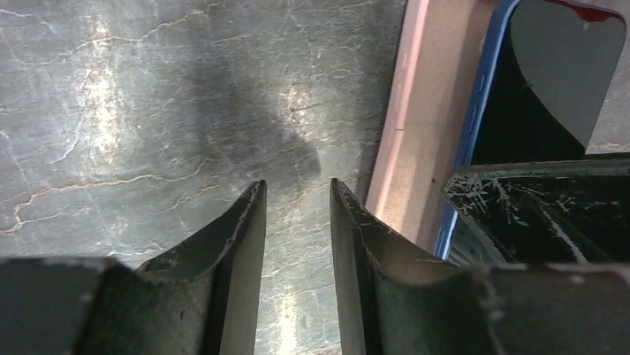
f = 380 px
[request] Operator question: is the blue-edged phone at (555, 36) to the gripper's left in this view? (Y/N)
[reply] N
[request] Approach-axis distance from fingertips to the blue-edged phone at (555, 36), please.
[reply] about 4.1 cm
